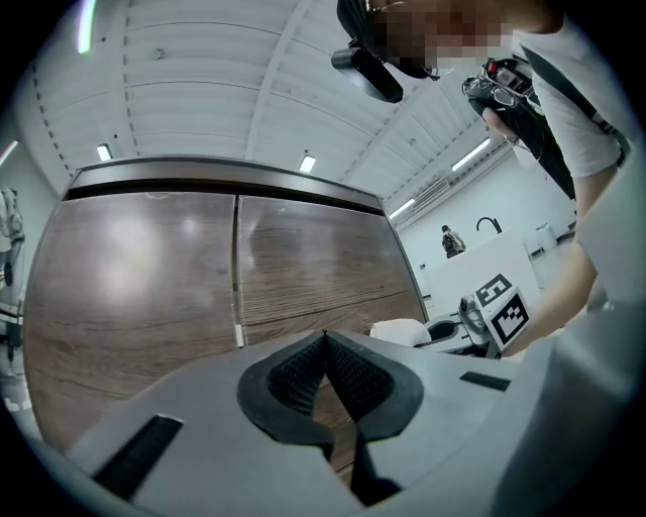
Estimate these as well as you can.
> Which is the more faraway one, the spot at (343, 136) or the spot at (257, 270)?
the spot at (343, 136)
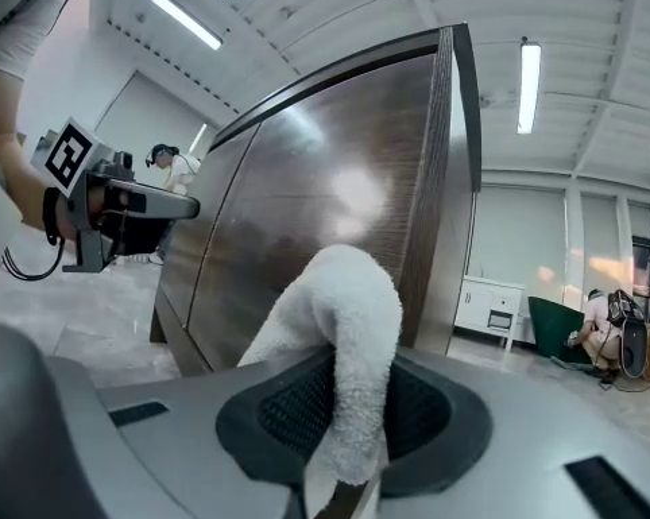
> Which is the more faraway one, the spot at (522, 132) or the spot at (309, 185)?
the spot at (522, 132)
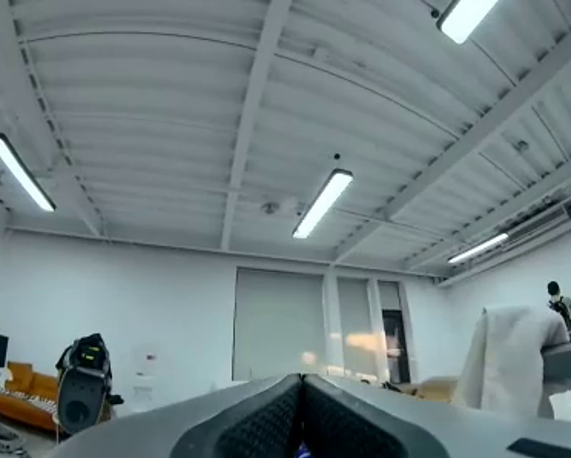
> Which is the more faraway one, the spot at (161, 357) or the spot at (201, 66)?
the spot at (161, 357)
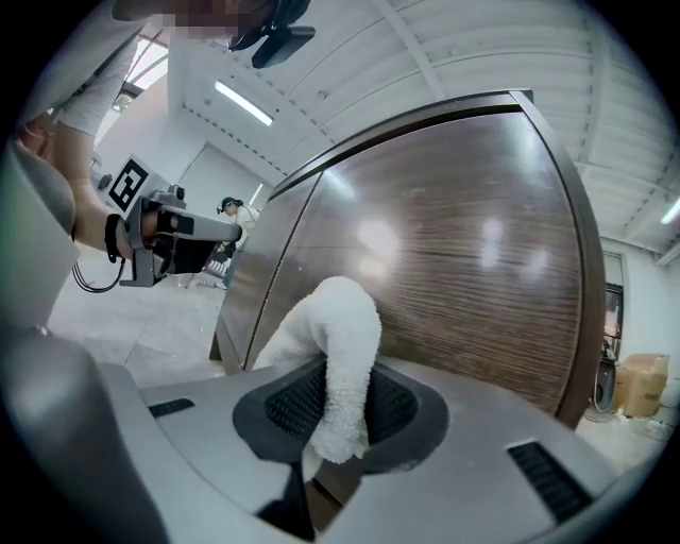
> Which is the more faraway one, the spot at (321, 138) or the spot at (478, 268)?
the spot at (321, 138)
